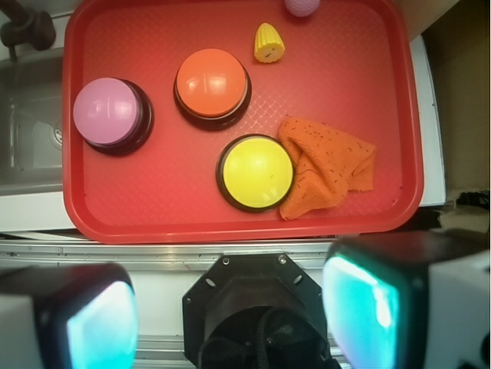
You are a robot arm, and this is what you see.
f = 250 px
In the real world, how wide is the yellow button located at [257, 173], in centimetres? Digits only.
8.1

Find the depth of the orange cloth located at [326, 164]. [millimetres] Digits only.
252

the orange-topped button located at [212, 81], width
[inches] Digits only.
2.9

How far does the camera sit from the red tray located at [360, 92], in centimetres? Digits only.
29.4

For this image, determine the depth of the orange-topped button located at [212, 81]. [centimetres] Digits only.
25.9

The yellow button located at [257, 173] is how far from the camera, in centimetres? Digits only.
25.7

